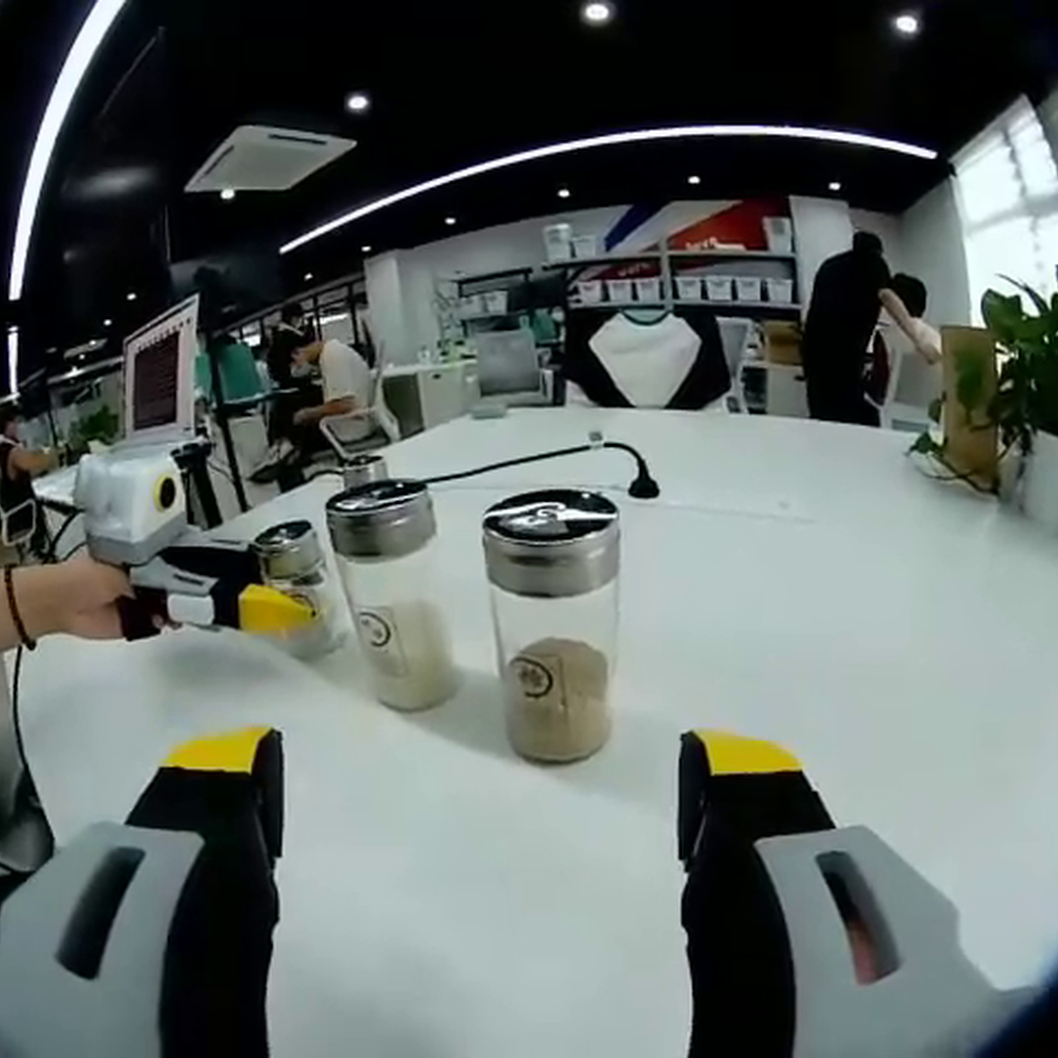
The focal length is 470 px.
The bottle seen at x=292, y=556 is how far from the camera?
I'd estimate 275 mm.
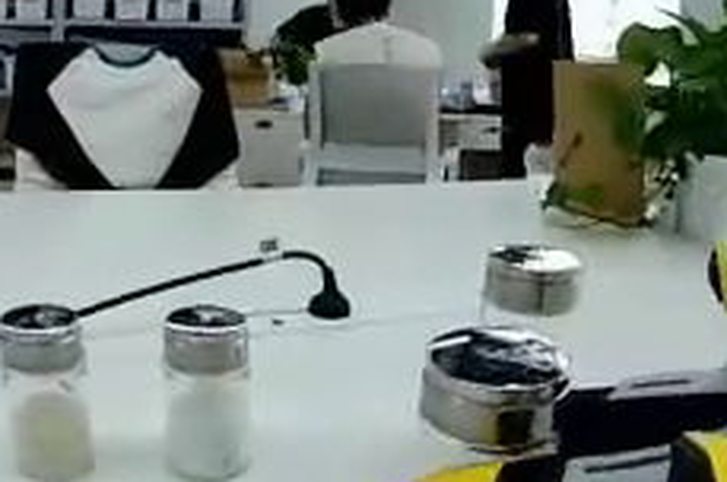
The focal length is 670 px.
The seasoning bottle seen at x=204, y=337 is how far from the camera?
I'd estimate 312 mm.
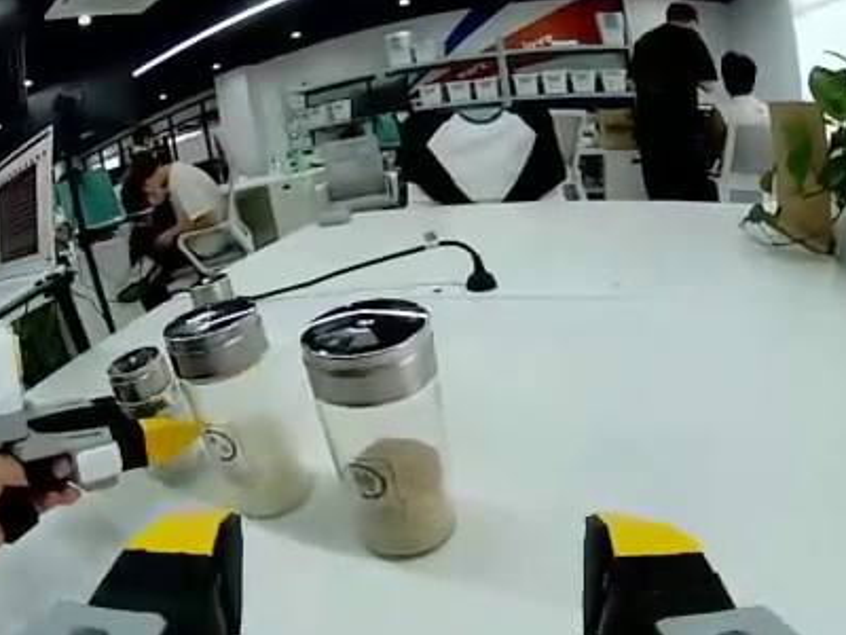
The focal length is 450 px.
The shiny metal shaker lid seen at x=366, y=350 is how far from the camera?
I'd estimate 159 mm.
